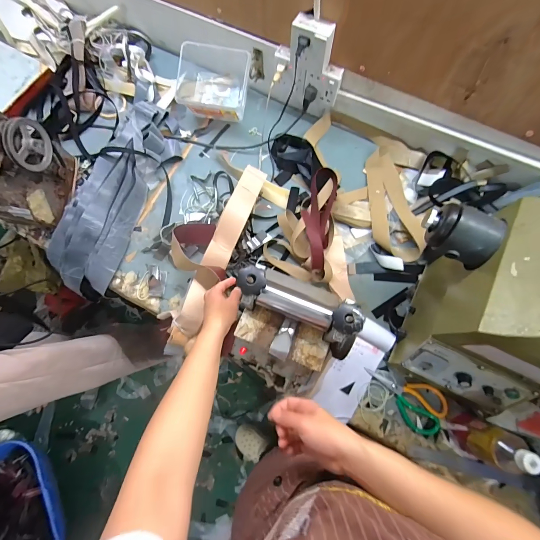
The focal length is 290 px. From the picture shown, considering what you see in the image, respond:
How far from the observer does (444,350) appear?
1.757ft

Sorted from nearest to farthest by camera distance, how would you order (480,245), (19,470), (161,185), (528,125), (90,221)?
(480,245) < (528,125) < (90,221) < (161,185) < (19,470)

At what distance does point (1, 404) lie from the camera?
1.834 ft

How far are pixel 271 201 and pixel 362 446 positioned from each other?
57.6cm

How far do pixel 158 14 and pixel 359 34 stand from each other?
564 mm

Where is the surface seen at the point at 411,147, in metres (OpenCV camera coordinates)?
(0.367, -0.318, 0.755)

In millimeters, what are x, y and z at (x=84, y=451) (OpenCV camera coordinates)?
(-765, 747, 1198)

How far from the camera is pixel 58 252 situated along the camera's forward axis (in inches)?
28.13

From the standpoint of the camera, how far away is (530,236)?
1.378ft

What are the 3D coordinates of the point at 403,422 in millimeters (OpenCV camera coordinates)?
(289, 331, 632)

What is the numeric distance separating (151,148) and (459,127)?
0.735 meters

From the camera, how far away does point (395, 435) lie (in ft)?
2.049

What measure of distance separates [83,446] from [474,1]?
5.743ft

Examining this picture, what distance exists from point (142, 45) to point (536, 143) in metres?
1.021

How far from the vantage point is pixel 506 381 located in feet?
1.713

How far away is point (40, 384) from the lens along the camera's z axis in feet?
2.056

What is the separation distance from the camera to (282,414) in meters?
0.404

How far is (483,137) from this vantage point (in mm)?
643

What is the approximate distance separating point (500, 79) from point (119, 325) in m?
1.483

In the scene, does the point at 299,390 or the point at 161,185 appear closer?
the point at 299,390

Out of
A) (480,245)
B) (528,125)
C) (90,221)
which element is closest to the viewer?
(480,245)

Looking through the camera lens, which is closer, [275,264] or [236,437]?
[275,264]

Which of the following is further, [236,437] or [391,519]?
[236,437]
